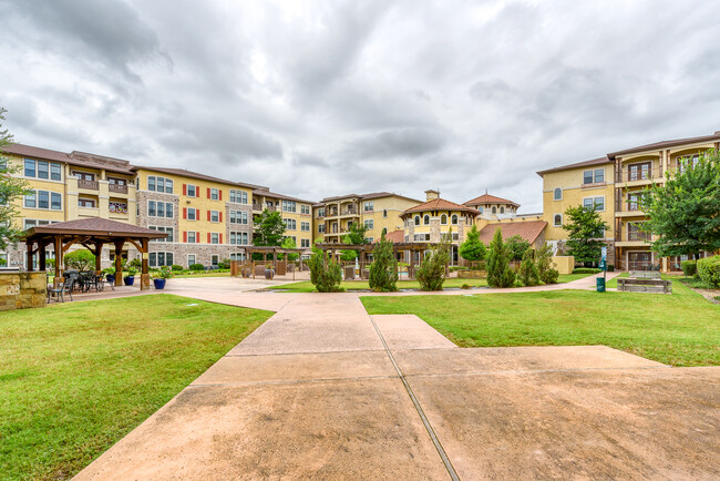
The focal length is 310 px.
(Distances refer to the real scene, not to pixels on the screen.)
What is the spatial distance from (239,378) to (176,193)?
41.5 meters

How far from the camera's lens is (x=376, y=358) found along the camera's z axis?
490 centimetres

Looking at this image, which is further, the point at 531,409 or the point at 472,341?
the point at 472,341

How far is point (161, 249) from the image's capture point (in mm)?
36844

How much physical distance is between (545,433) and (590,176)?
40671 millimetres

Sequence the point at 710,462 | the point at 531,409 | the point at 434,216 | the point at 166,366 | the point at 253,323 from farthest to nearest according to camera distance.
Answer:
1. the point at 434,216
2. the point at 253,323
3. the point at 166,366
4. the point at 531,409
5. the point at 710,462

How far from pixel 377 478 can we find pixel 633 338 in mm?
6636

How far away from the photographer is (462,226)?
37.0m

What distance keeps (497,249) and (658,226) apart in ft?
33.6

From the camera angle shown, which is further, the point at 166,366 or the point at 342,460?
the point at 166,366

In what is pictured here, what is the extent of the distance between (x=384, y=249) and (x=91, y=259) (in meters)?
29.1

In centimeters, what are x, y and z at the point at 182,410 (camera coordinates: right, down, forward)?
(-185, 177, 321)

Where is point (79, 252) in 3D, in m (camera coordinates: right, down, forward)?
(-26.16, 1.08, 28.81)

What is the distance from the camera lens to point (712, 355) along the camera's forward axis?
16.5 feet

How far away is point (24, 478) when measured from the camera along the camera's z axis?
2242 mm

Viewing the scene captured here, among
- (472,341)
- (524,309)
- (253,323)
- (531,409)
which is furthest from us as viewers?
(524,309)

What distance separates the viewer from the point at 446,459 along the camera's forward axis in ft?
7.74

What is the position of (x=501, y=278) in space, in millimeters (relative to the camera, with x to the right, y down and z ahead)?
(7807, 2112, 17094)

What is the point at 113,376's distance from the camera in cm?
420

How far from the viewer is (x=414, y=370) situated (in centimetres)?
435

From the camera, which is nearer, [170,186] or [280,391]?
[280,391]

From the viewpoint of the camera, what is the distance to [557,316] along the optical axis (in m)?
8.70

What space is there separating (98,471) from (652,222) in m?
26.4
